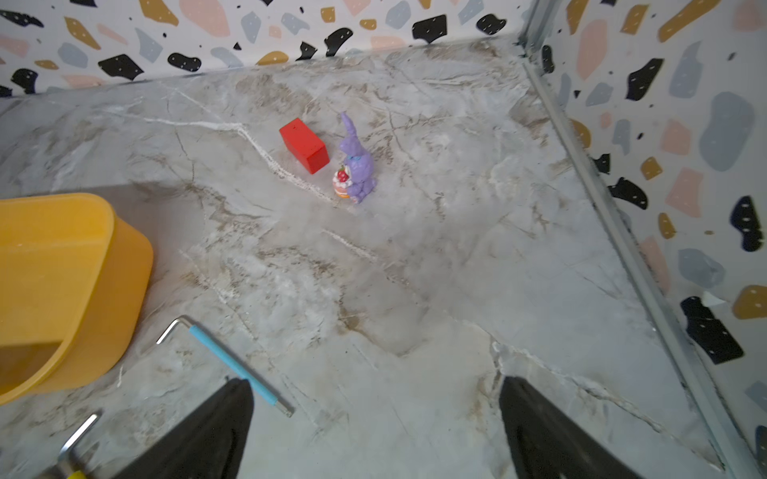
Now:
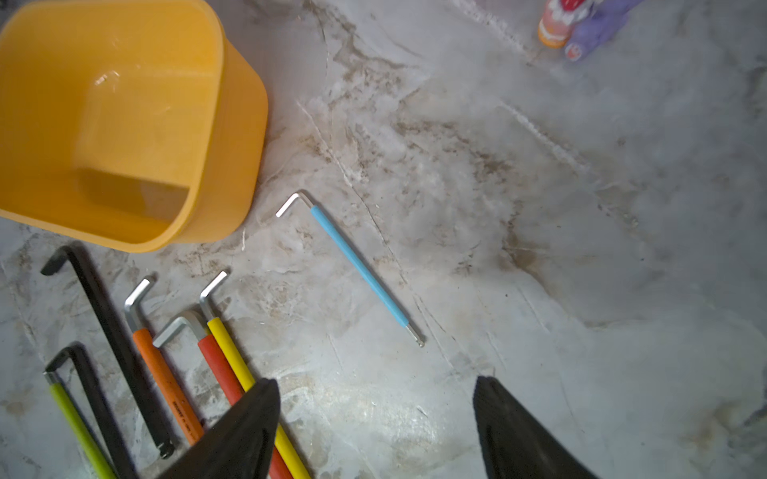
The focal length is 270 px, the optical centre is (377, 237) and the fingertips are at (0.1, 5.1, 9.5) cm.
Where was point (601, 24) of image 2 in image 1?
[358, 187]
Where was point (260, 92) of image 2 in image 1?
[147, 248]
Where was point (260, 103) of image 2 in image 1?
[146, 256]
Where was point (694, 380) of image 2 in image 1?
[461, 370]
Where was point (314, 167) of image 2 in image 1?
[193, 295]
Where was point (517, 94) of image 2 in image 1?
[331, 223]
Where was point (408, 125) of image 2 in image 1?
[266, 252]
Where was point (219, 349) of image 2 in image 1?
out of view
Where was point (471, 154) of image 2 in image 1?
[309, 263]
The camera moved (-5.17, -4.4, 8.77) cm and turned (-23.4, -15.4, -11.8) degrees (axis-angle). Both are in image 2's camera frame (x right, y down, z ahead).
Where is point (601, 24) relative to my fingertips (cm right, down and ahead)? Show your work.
Same point in image 1: (358, 187)
Lens distortion: small
Without the rotation = (358, 187) rotated by (23.4, 15.4, 11.8) degrees = (462, 57)
Disparity in x = 462 - 601 = -139 px
Pixels from centre = 462 - 377 = 85 px
Depth = (focal length * move right - pixels from centre * move ahead) / disparity = (270 * (-5.17) - 85 * 8.77) / (-139) = (-1395.9 - 745.45) / (-139) = -2141.35 / (-139) = 15.4 cm
Right of the camera ≈ 12.8 cm
Down from the camera ≈ -11.4 cm
Offset = (right, down, depth) - fingertips = (12.8, -11.4, 15.4) - (0.1, 5.1, 9.5) = (12.7, -16.5, 5.9) cm
If I closed now, would that point be between the fingertips? no
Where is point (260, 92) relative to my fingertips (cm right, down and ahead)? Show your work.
Same point in image 1: (147, 248)
Lens distortion: small, but non-square pixels can throw off triangulation
Estimated depth ≈ 20.9 cm
Right of the camera ≈ -9.1 cm
Down from the camera ≈ -10.5 cm
Offset = (right, down, depth) - fingertips = (-9.1, -10.5, 20.9) - (0.1, 5.1, 9.5) = (-9.2, -15.6, 11.4) cm
If I closed now, would that point be between the fingertips? no
